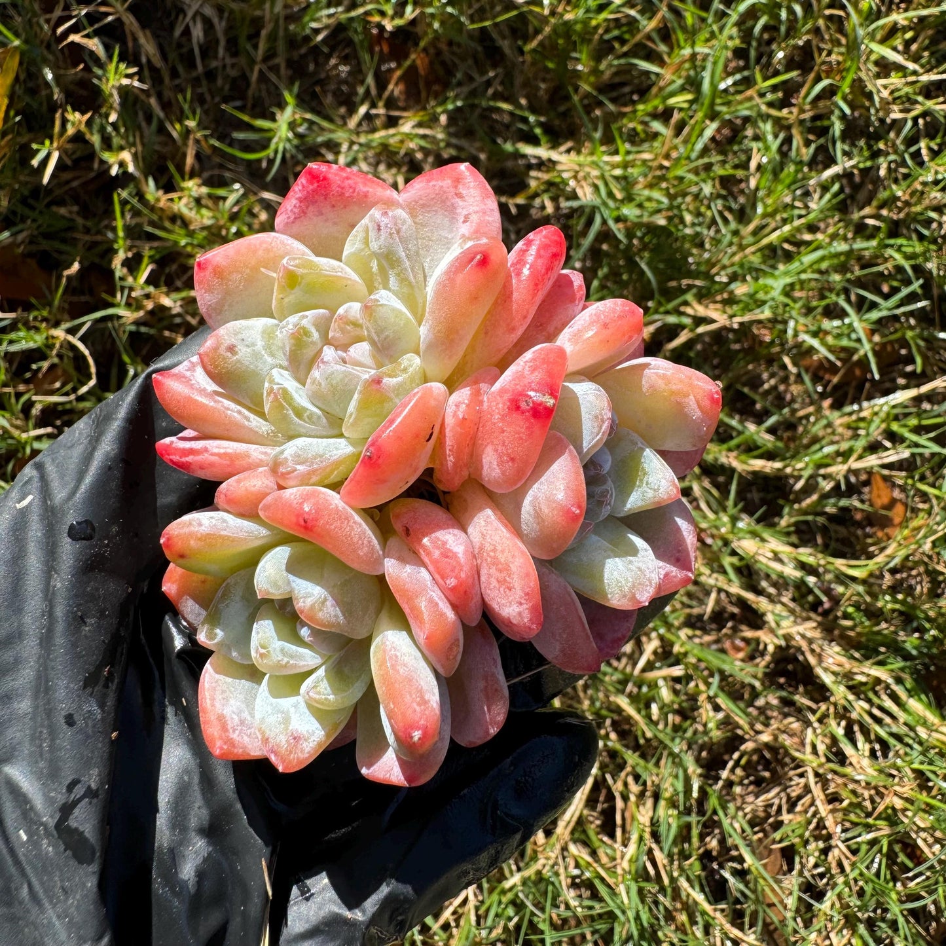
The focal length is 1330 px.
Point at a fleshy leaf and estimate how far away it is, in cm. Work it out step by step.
Location: (499, 563)
Endpoints: (465, 482), (529, 637)
Span in pixels = sqrt((529 - 465)^2 + (637 - 482)^2) = 168 px
True span: about 2.8 cm
Depth = focal length * true span / span in pixels = 1330 * 2.8 / 168 = 22.2 cm
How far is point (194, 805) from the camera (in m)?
0.28
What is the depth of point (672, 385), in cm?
23.5
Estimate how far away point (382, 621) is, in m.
0.23
